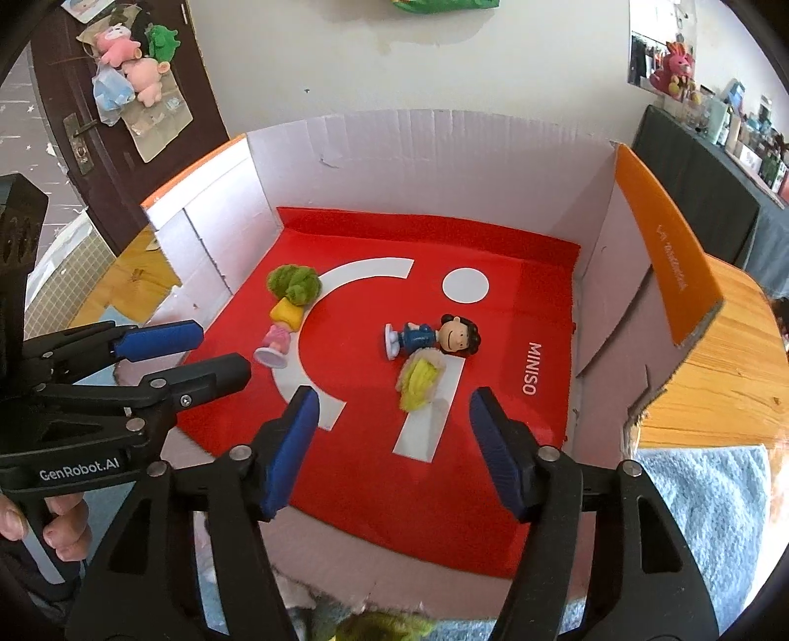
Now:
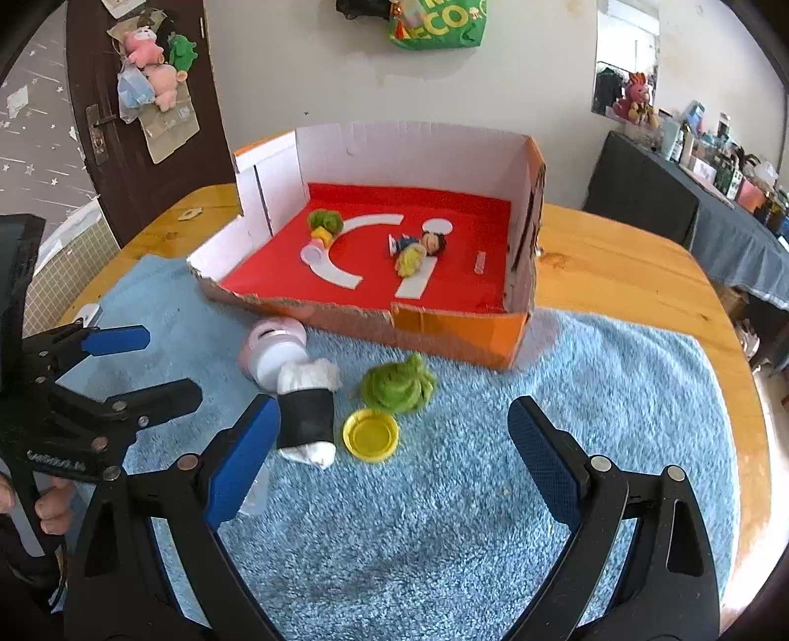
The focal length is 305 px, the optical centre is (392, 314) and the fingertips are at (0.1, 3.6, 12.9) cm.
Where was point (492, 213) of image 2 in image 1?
[549, 260]
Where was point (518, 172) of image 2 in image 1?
[598, 201]
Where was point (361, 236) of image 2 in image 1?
[349, 301]
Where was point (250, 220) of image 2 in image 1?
[193, 287]
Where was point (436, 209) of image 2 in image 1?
[463, 250]
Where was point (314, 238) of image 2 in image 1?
[275, 324]
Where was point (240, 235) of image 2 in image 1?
[181, 313]
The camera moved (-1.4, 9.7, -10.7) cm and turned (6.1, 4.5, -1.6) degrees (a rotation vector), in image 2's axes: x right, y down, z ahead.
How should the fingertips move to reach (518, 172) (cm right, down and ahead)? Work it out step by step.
Match in image 1: (598, 201)
Lens distortion: too large to triangulate
Depth ≈ 27.1 cm
Right of the camera ≈ 13.0 cm
Down from the camera ≈ -14.7 cm
From the fingertips = (right, down, depth) - fingertips = (13.0, -14.7, 27.1) - (0.1, 3.6, 12.9) = (12.9, -18.3, 14.2) cm
Between the fingers? no
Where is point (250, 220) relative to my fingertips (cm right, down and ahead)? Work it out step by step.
Match in image 1: (193, 287)
Lens distortion: too large to triangulate
Depth ≈ 29.7 cm
Right of the camera ≈ -15.5 cm
Down from the camera ≈ -10.3 cm
From the fingertips = (right, down, depth) - fingertips = (-15.5, -10.3, 29.7) - (0.1, 3.6, 12.9) = (-15.6, -13.9, 16.8) cm
Between the fingers? no
